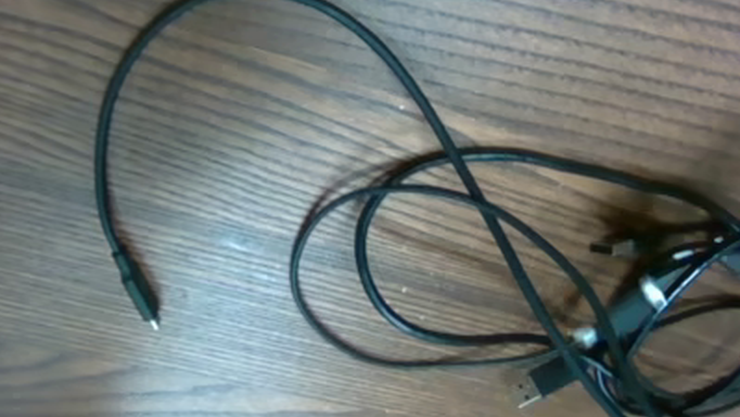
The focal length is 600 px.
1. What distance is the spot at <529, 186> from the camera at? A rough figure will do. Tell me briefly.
It's 261 mm away.
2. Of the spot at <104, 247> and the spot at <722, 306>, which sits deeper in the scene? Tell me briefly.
The spot at <722, 306> is further away.
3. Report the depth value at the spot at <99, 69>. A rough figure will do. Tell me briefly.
Looks like 213 mm.
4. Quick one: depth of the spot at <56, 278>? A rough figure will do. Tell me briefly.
Estimated at 252 mm.
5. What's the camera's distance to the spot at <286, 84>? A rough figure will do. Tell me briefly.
The camera is 226 mm from the spot at <286, 84>.
